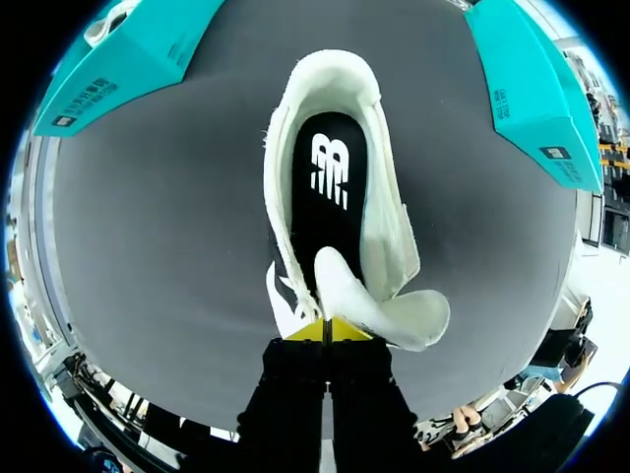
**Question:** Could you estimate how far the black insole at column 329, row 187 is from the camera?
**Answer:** Approx. 156 millimeters

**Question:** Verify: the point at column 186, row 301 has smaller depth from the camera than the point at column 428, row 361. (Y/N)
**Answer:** Y

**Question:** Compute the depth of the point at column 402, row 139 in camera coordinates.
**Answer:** Approx. 190 millimeters

